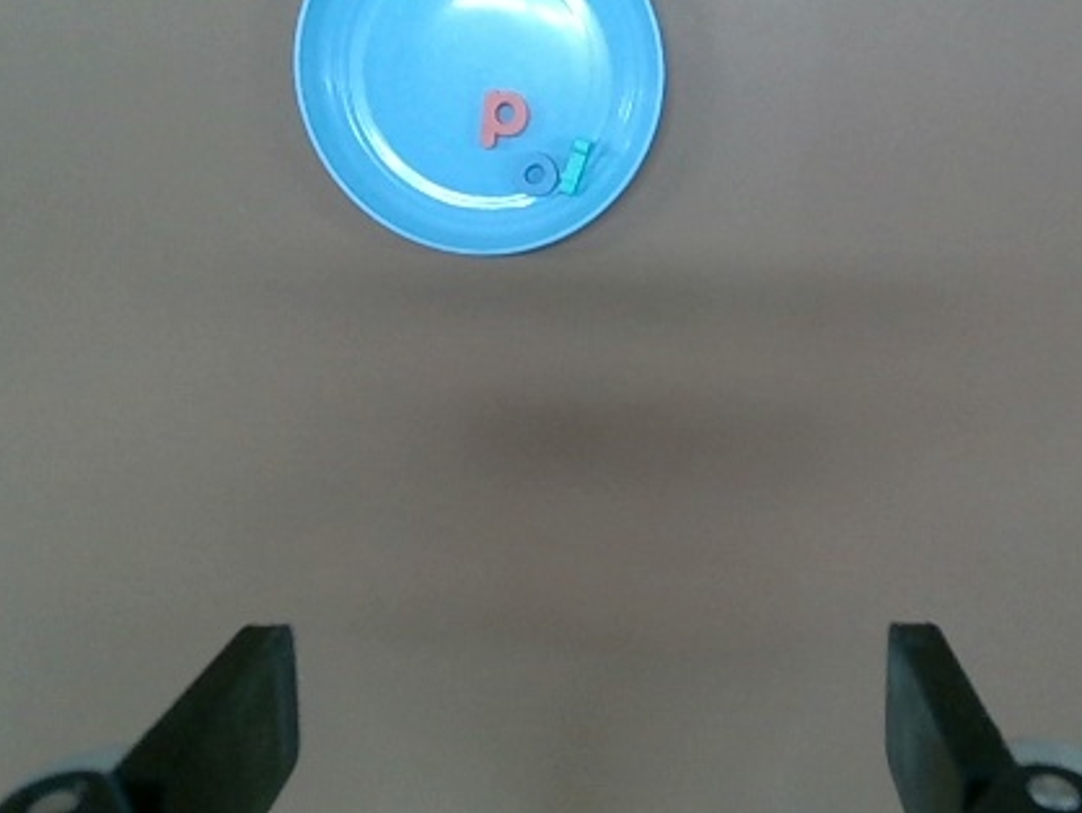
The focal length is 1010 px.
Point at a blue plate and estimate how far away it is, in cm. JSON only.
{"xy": [480, 73], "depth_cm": 55.5}
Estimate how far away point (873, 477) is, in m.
0.604
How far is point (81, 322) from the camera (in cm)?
58.5
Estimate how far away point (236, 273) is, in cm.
58.0
